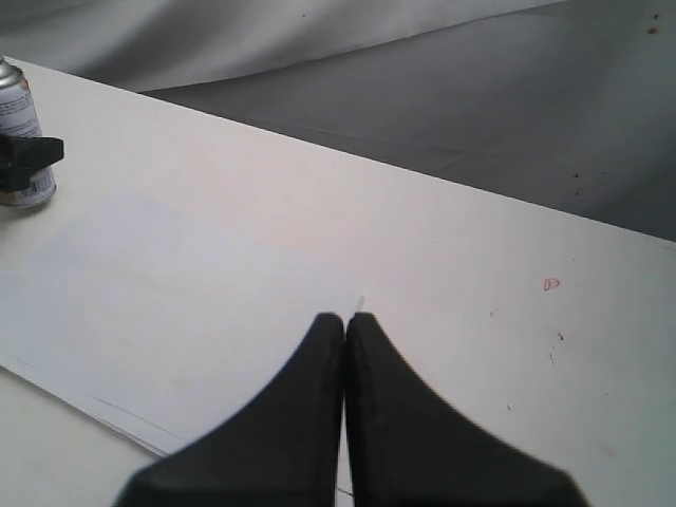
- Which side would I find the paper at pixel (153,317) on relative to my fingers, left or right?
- Left.
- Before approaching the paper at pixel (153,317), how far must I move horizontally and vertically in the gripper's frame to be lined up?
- 160 millimeters to the left; 157 millimeters down.
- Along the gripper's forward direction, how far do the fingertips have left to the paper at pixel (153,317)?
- 307 millimeters.
